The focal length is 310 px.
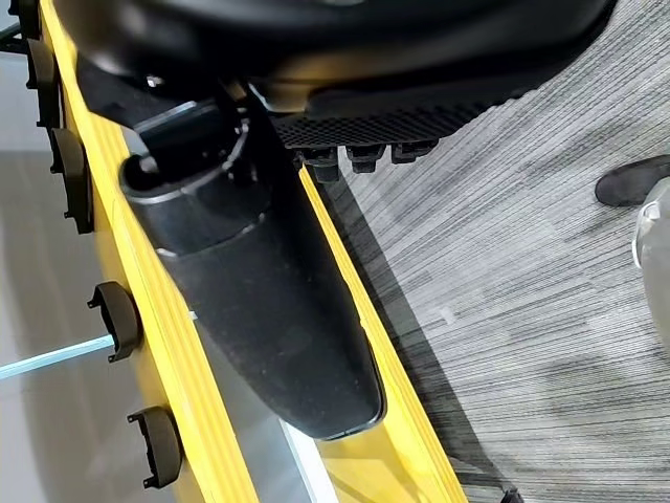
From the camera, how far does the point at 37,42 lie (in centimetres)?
66.7

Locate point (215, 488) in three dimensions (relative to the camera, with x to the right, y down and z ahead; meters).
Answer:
(-0.167, 0.328, 0.444)

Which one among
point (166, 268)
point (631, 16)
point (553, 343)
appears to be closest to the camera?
point (166, 268)

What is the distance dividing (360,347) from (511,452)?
0.848 m

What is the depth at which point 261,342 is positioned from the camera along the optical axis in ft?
0.230

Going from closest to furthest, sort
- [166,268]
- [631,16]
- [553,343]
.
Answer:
[166,268] → [631,16] → [553,343]

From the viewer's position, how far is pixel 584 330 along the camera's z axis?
57.1 centimetres

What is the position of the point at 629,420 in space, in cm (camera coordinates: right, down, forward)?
(52.5, 29.0, 54.5)

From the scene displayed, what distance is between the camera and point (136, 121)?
0.160 feet

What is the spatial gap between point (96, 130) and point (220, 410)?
20.50 inches

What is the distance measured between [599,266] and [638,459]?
35.6 cm

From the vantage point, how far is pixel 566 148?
21.22 inches

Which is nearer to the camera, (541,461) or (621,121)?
(621,121)

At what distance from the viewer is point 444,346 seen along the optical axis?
781mm

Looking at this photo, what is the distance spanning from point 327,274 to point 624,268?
657mm

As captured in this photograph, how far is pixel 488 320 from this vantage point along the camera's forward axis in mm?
693

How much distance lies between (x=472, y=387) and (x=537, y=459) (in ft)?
0.597

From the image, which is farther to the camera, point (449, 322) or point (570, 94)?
point (449, 322)

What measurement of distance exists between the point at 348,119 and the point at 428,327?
806mm

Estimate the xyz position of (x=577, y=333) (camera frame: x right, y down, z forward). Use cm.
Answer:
(45.2, 14.2, 58.0)

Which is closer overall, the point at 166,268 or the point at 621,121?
the point at 166,268

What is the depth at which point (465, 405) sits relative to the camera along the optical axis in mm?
769

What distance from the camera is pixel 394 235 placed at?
830 millimetres
